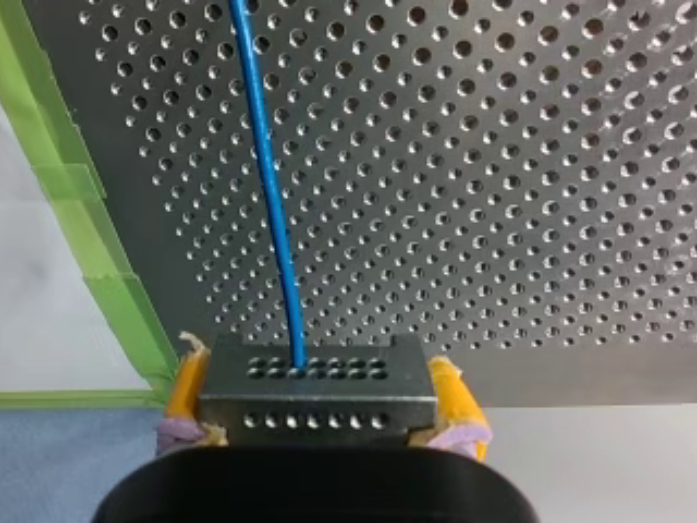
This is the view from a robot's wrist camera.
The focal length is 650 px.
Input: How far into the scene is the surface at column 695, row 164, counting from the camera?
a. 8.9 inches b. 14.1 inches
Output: b.
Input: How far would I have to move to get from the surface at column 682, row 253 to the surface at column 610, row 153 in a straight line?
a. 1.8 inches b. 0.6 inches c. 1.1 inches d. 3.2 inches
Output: d.
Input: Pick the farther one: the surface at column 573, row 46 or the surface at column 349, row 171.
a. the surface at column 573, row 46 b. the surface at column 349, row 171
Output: b.
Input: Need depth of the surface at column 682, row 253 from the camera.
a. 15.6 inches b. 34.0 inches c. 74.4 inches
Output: a.
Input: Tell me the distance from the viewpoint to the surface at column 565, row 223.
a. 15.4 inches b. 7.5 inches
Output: a.
